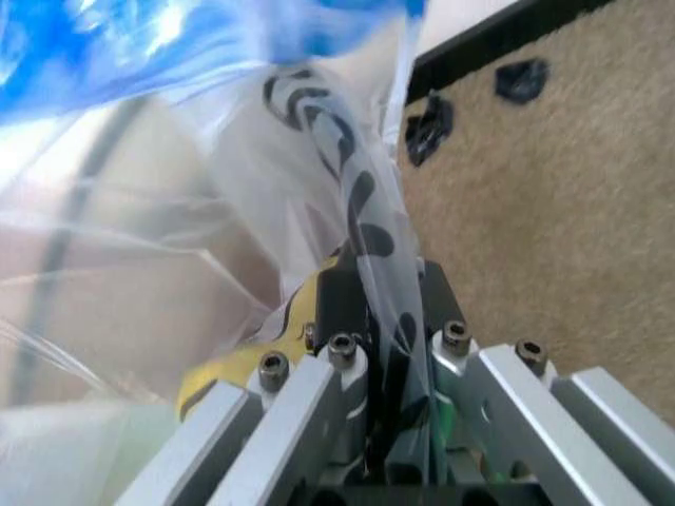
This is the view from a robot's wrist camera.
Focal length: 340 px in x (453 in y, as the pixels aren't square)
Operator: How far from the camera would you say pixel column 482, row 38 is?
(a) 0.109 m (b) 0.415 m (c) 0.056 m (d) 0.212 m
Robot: b
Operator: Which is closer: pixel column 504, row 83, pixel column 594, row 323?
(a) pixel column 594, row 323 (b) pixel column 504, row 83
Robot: a
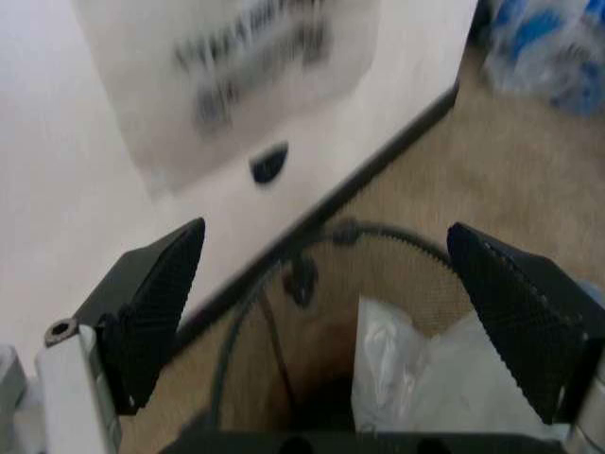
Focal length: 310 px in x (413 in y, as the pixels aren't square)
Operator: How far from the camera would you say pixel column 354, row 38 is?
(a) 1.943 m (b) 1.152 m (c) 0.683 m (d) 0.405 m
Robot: d
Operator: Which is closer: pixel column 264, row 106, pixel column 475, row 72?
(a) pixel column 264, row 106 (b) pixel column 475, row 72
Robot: a
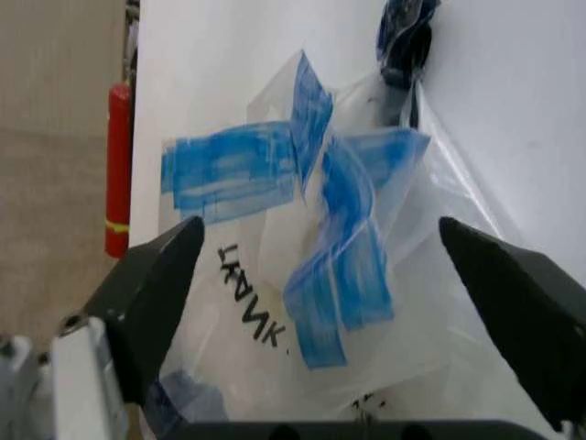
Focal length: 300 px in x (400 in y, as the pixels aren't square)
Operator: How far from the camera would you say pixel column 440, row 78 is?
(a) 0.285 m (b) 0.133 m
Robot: a
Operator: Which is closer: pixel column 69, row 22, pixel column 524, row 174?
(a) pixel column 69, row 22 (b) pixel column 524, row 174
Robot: b
